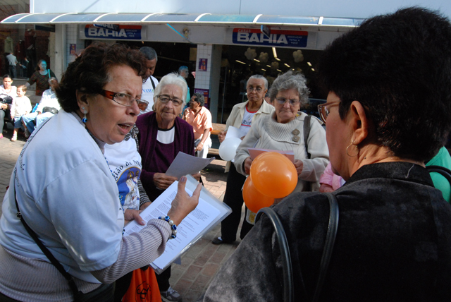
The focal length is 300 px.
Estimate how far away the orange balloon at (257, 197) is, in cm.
238.9
